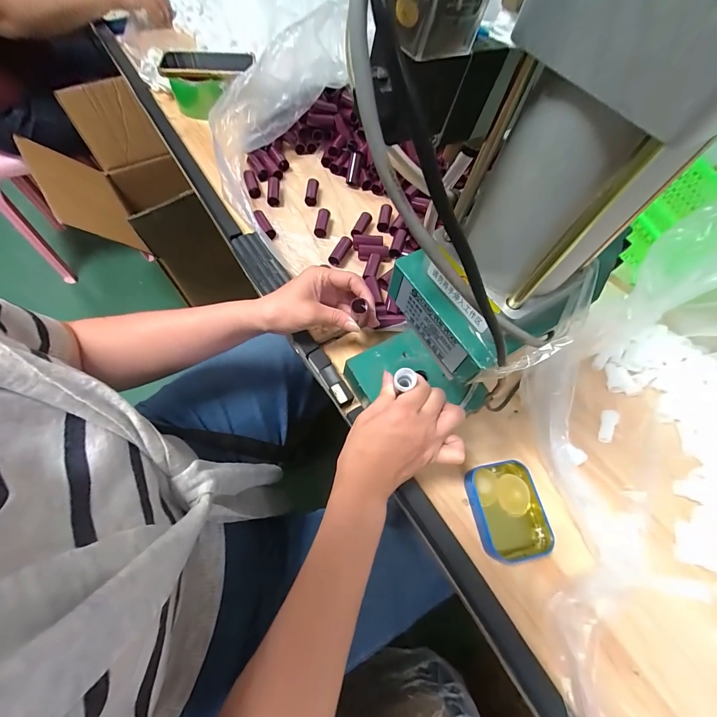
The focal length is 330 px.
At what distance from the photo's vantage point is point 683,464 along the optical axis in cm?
40.4

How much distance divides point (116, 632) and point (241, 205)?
0.483 metres

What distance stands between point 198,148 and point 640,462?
83.0 centimetres

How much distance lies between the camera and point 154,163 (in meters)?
0.866

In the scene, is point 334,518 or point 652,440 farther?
point 652,440

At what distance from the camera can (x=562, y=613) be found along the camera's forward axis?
308 millimetres

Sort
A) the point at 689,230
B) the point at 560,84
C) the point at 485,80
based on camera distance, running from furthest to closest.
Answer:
the point at 689,230 → the point at 485,80 → the point at 560,84

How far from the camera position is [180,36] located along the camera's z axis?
77.8 centimetres

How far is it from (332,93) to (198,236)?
17.48 inches

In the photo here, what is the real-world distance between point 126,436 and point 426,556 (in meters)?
0.360

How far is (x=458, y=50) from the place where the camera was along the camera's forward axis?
0.375ft

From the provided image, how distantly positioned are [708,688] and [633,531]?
0.439 feet

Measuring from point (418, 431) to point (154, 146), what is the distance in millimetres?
1013

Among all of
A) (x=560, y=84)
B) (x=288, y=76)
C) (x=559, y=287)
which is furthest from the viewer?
(x=288, y=76)

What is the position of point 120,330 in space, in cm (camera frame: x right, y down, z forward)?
(-27.3, -3.2, 37.4)

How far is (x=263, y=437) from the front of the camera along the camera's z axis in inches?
20.28

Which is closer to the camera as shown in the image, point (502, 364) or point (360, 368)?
point (502, 364)

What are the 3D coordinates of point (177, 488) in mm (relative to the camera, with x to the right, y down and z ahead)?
(-164, 118, 297)

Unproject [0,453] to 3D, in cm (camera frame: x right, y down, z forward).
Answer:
(-21.6, 5.7, 19.7)

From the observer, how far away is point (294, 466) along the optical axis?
2.561 ft

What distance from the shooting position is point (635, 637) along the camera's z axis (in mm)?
321

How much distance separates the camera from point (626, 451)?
1.342 feet

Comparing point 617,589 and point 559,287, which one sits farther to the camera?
point 617,589
